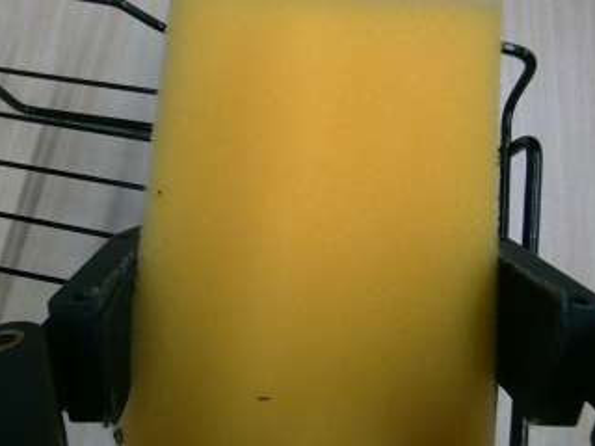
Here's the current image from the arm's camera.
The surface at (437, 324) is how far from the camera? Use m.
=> 0.07 m.
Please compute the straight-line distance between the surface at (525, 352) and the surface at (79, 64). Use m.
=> 0.19 m.
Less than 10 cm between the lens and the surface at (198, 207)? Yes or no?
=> Yes.
